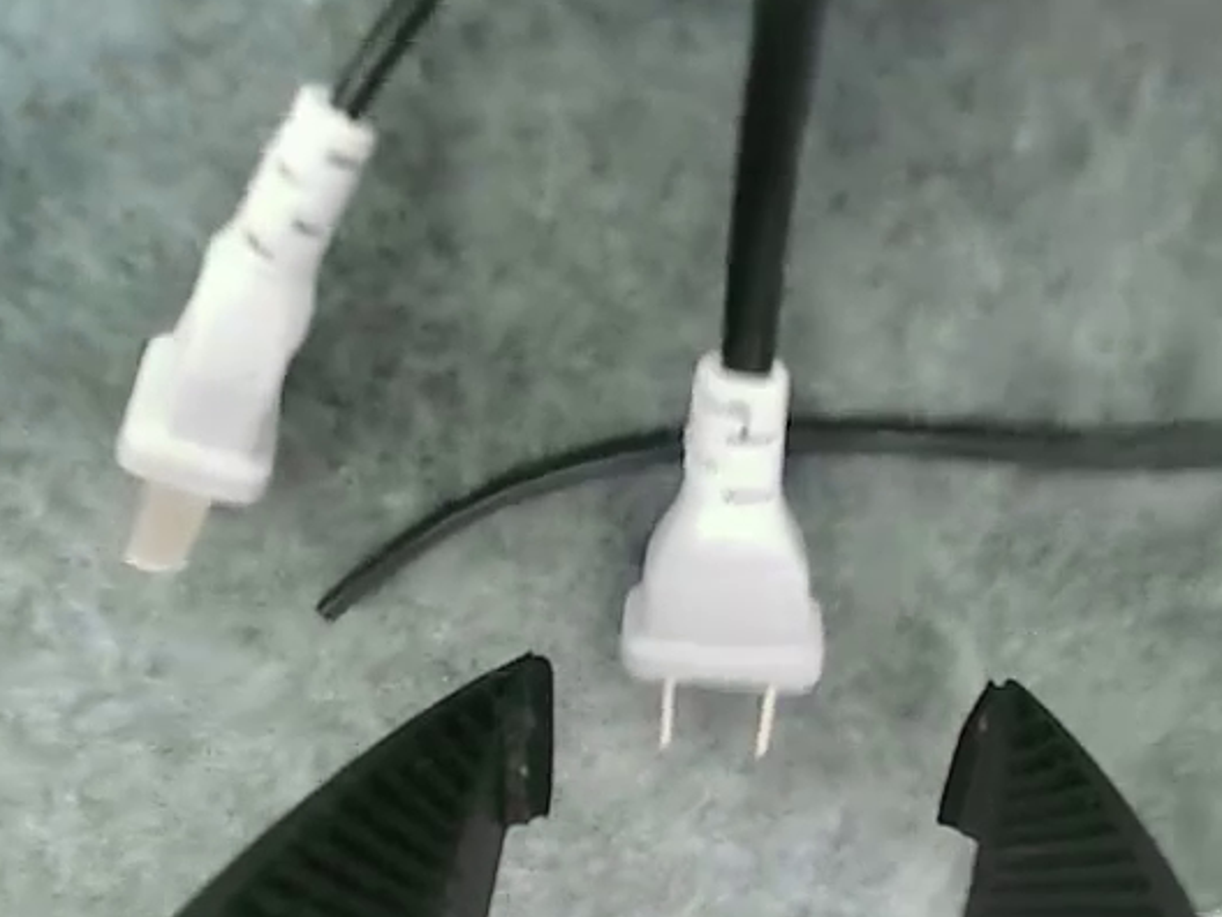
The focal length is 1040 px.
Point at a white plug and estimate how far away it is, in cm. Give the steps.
Location: (197, 436)
Endpoints: (158, 571), (309, 87)
Size in pixels = sqrt((309 - 158)**2 + (571 - 87)**2) = 507 px
Physical size ~ 5.4 cm
Distance from the camera = focal length * physical size / size in pixels = 1040 * 5.4 / 507 = 11.1 cm
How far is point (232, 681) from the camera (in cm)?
14.5
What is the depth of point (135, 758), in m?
0.151
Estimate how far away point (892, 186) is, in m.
0.113
